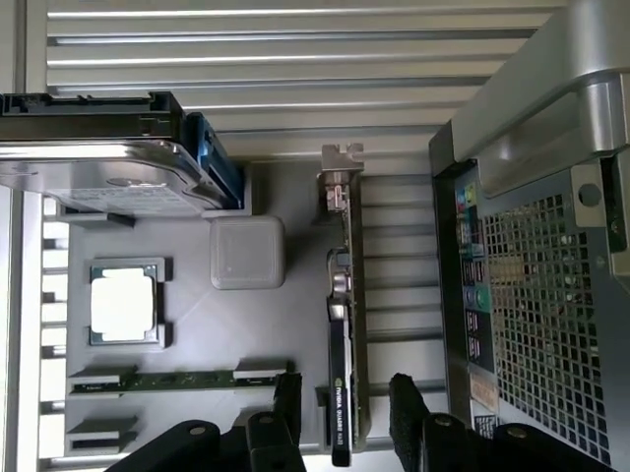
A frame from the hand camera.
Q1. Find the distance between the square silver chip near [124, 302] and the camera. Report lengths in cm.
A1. About 26.8 centimetres.

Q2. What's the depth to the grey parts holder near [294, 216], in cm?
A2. About 29.4 centimetres.

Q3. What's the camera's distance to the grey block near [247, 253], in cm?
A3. About 14.9 centimetres.

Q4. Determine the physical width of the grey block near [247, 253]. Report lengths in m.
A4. About 0.029 metres.

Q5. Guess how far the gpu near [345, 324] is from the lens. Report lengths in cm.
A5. About 21.2 centimetres.

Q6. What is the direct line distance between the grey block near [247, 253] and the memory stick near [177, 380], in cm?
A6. About 16.4 centimetres.

